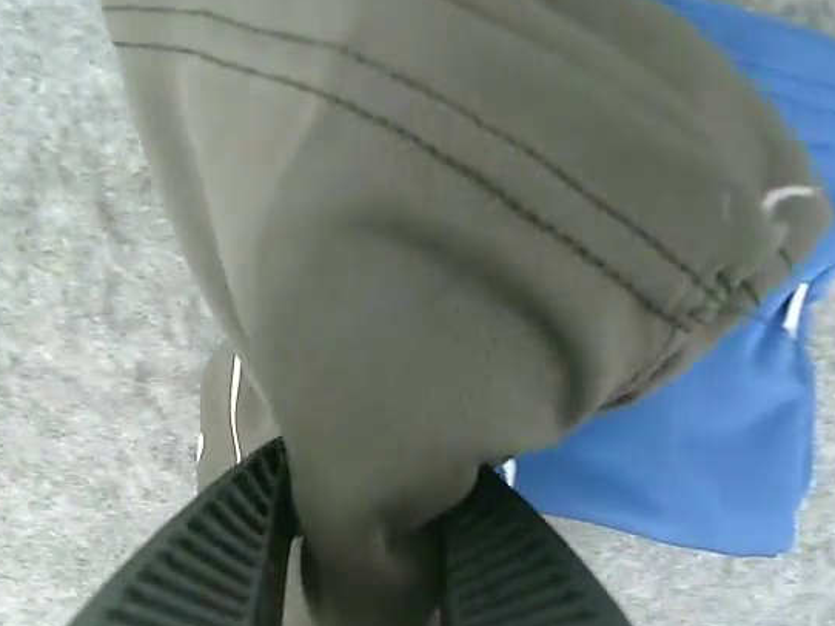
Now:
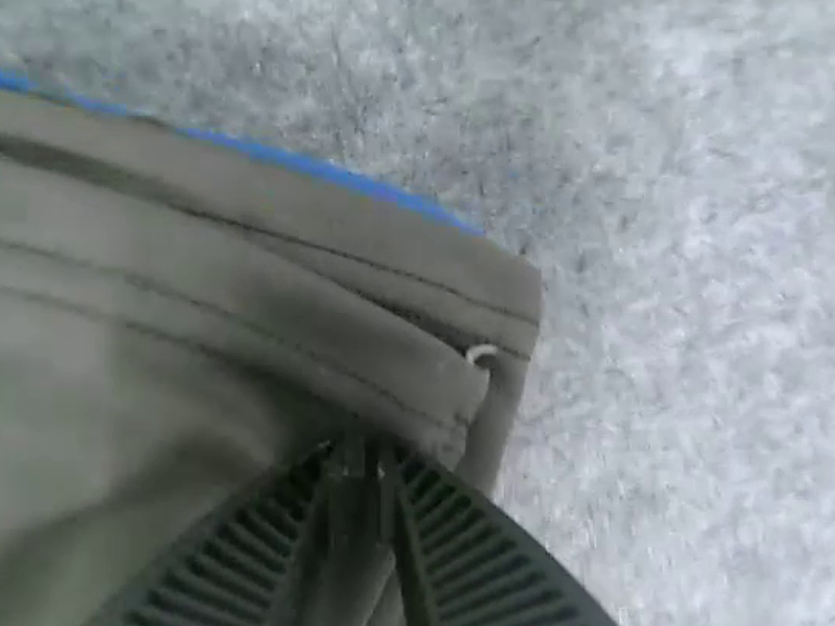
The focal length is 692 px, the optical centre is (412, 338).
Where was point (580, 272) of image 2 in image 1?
out of view
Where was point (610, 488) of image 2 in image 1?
out of view
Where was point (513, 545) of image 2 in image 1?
on the gripper
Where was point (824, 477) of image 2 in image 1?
out of view
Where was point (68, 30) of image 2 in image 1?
out of view
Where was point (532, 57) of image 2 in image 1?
out of view
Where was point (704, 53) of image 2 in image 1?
out of view
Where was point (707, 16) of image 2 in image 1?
out of view
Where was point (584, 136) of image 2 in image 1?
out of view
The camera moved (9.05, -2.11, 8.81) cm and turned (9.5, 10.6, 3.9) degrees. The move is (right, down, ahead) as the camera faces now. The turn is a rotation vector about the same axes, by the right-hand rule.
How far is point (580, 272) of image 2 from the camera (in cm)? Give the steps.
In image 1: out of view, so can't triangulate
Depth ≈ 17.4 cm
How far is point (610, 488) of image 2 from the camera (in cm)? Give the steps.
In image 1: out of view, so can't triangulate
Depth ≈ 17.9 cm
